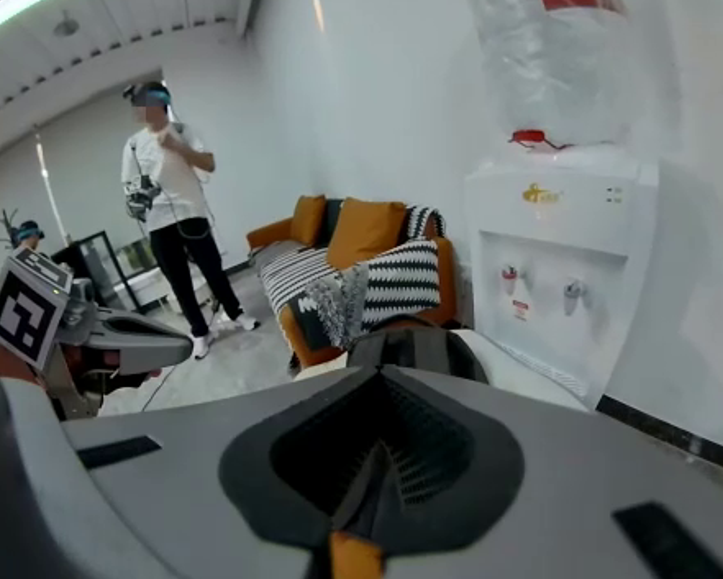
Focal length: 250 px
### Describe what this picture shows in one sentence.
A gripper's camera looks out over a white room with an orange sofa, a white water dispenser, and a person in a white shirt and dark trousers standing with gear on their head.

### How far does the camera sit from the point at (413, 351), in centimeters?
44.9

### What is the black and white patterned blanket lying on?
The black and white patterned blanket is lying on the orange sofa.

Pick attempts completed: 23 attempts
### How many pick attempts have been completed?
23 attempts have been completed.

